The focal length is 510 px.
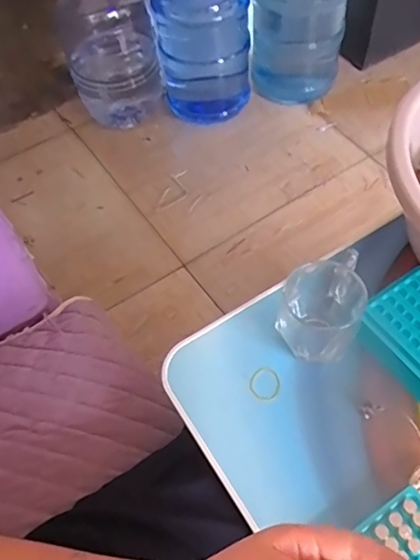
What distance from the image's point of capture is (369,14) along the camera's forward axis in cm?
139.9

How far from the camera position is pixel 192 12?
126.5 centimetres

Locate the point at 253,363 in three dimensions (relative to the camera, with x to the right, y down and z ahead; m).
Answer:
(0.044, 0.083, 0.502)

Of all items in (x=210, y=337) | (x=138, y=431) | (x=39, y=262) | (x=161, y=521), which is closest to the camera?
(x=161, y=521)

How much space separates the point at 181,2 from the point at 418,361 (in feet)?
3.625

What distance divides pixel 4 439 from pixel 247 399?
0.884ft

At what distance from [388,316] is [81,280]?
84.8cm

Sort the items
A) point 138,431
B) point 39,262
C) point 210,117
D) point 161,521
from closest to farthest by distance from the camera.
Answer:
point 161,521
point 138,431
point 39,262
point 210,117

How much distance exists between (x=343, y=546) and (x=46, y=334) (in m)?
0.442

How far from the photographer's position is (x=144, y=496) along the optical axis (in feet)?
1.478

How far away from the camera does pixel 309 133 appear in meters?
1.405

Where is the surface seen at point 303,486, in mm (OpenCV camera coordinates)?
(85, 187, 452)

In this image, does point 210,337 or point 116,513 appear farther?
point 210,337

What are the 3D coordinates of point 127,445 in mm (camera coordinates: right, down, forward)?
(-92, 185, 569)

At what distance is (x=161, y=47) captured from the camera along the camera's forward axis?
1365mm

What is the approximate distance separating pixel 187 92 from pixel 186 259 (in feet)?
1.766

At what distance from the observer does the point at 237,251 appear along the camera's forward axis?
1212mm

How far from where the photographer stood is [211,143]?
1.407 m

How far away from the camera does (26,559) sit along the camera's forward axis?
0.314 metres

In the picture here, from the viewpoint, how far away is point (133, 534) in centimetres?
42.5

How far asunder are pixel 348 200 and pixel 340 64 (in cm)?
44.1

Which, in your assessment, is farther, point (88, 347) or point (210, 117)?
point (210, 117)
